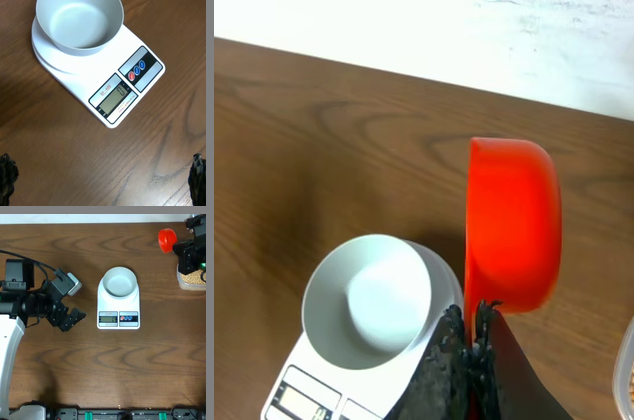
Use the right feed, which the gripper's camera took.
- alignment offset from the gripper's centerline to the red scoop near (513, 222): Right: 1 inch and up: 1 inch.
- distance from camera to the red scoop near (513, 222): 4 inches.
